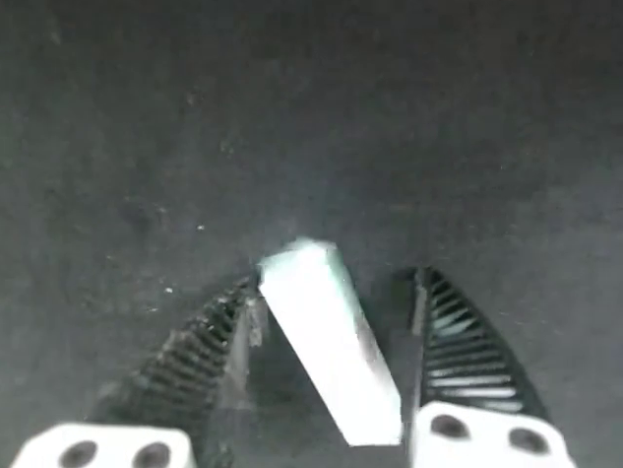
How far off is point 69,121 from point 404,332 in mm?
104

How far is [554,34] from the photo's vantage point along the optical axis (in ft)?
0.330

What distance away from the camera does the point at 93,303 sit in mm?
125

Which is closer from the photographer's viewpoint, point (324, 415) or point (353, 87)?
point (353, 87)

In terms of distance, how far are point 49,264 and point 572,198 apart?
13.9 cm

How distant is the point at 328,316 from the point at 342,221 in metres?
0.028

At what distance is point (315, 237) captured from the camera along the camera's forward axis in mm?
118

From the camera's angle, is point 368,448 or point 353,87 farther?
point 368,448

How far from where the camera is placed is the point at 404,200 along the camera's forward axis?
0.113 metres

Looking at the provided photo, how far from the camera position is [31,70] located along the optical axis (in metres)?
0.100

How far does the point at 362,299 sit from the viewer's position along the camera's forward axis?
12.7 centimetres

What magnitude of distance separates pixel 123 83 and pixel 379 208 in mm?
67

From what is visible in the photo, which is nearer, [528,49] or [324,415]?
[528,49]

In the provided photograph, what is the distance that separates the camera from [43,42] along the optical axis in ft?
0.322

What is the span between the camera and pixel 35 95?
10.2 centimetres

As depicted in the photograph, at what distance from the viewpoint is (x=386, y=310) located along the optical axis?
128 mm

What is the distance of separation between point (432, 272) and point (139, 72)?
86 millimetres

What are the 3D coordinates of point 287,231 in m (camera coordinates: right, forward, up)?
(-0.006, 0.117, 0.001)

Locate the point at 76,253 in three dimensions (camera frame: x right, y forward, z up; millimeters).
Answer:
(-62, 118, -5)

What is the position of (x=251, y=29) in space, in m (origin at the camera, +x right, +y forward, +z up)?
(-0.013, 0.097, 0.045)

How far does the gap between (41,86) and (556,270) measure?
0.139 metres
